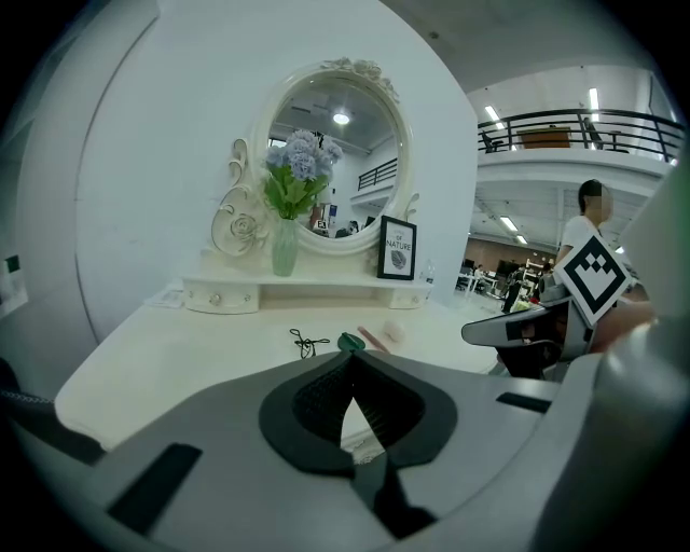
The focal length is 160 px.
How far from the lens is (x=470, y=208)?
2.740 feet

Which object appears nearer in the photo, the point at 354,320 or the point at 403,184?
the point at 354,320

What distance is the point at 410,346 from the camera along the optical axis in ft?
1.08

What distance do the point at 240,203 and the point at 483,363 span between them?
710 mm

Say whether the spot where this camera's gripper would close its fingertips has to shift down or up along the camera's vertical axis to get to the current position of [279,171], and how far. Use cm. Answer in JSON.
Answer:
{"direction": "up", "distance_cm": 24.1}

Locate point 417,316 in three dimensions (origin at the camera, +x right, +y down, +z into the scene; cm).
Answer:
(22.9, 13.7, 49.4)

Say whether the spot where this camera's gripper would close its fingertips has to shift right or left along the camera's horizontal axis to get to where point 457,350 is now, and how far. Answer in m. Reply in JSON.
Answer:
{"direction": "right", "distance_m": 0.257}

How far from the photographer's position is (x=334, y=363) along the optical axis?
3.44 inches

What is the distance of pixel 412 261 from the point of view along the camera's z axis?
566 millimetres

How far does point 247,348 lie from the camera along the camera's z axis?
237mm

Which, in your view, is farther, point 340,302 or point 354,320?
point 340,302

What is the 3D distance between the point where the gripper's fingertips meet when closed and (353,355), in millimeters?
12

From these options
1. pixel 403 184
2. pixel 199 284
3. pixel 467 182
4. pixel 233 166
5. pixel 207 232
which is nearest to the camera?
pixel 199 284

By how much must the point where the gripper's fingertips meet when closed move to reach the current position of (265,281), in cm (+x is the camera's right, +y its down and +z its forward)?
(-18.1, -3.7, 21.5)

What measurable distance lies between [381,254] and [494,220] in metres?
4.84

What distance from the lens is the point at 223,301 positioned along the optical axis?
30.1cm

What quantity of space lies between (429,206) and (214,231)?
766 millimetres

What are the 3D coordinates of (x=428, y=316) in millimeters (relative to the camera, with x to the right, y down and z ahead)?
(274, 143, 504)

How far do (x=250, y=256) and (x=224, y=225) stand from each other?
0.348 ft

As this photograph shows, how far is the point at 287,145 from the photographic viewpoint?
0.23 metres

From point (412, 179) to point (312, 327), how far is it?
590 millimetres

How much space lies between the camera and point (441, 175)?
616 millimetres

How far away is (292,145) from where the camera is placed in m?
0.22

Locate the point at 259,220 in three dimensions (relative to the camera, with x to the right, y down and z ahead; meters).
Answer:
(-0.234, -0.144, 0.392)

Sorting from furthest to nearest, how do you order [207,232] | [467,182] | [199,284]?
1. [467,182]
2. [207,232]
3. [199,284]

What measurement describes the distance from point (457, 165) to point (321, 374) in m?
1.05

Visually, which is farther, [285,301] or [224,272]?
[285,301]
